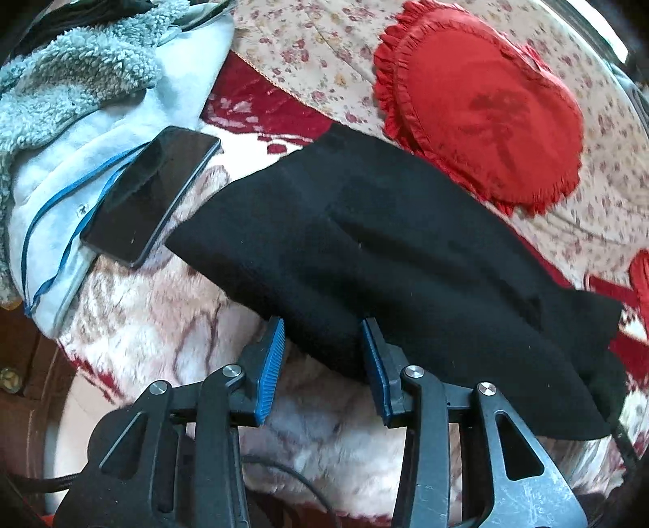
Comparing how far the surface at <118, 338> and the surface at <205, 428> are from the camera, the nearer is the surface at <205, 428>.
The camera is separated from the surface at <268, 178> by 18.8 centimetres.
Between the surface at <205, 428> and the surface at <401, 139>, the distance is 45.2 centimetres.
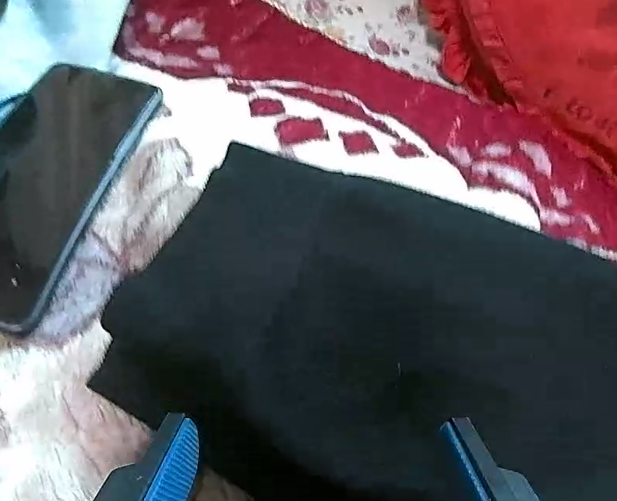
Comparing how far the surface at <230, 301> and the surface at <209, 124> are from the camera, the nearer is the surface at <230, 301>.
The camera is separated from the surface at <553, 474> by 13.4 centimetres.
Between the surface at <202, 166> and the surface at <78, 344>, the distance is 10.4 centimetres.
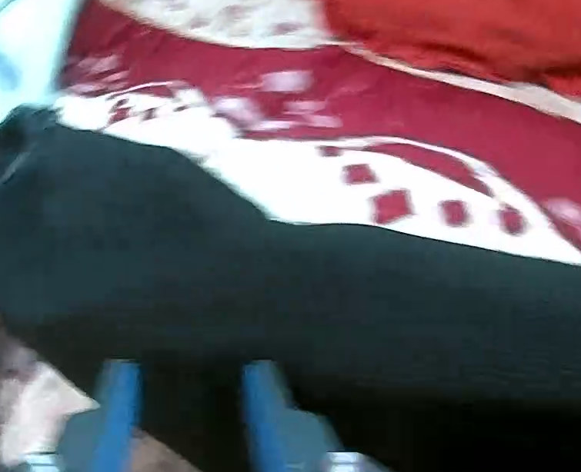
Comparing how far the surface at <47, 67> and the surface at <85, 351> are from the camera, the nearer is the surface at <85, 351>.
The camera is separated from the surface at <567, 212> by 21.2 centimetres.
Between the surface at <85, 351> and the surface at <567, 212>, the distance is 23.3 centimetres.
